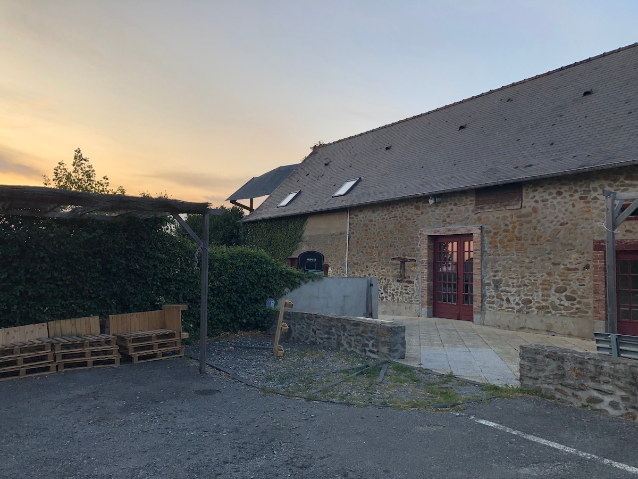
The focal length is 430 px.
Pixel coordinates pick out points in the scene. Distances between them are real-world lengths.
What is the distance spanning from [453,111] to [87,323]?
13.3 metres

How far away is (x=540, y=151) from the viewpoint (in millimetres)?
10781

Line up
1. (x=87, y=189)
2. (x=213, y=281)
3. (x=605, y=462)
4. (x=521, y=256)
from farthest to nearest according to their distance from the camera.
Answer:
(x=87, y=189) → (x=521, y=256) → (x=213, y=281) → (x=605, y=462)

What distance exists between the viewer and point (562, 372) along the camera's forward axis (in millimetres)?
4844

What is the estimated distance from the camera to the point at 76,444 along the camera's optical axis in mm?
3691

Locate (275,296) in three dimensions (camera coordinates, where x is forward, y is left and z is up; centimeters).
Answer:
(1006, 102, -131)

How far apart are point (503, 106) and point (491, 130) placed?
49.7 inches

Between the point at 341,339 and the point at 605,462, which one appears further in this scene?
the point at 341,339

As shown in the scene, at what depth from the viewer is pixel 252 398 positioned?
16.6ft

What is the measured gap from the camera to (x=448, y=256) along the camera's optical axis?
12438mm

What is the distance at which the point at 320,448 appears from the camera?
3.66 metres

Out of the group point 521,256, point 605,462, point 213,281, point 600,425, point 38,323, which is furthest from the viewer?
point 521,256

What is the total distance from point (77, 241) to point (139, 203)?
1.95 m

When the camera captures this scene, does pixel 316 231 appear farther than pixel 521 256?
Yes

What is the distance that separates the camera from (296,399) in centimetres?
504

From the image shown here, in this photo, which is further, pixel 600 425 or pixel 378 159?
pixel 378 159

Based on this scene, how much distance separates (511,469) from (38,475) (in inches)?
138

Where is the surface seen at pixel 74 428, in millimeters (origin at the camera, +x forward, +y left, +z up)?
(4078, 2303, -1773)

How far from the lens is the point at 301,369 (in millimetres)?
6457

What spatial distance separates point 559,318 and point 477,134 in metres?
6.14

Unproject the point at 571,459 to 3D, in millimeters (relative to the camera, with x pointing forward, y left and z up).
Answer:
(3490, -2031, -1766)

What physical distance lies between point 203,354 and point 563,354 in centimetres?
464

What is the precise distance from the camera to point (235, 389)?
5.46 m
